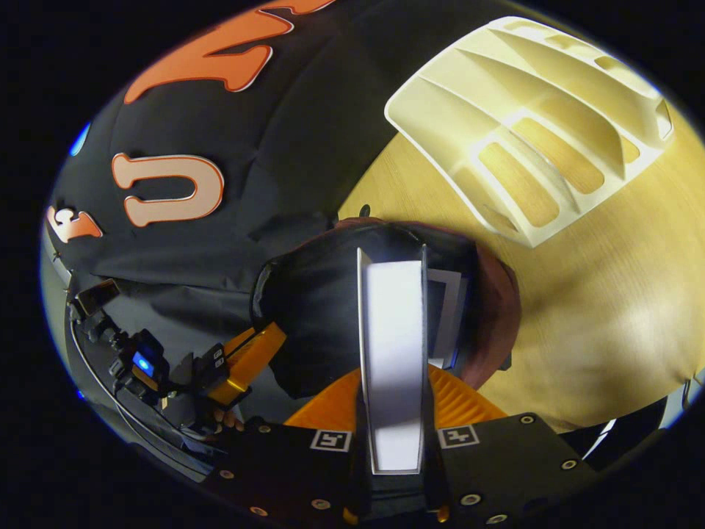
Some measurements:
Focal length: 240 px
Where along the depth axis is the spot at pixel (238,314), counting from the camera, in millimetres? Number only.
753
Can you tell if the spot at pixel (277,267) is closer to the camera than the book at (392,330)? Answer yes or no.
No.
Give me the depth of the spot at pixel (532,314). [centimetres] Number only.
23.1
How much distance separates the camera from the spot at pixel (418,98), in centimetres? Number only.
23.4
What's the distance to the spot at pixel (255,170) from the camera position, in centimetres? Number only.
47.2
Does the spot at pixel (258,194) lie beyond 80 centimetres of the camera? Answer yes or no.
No.
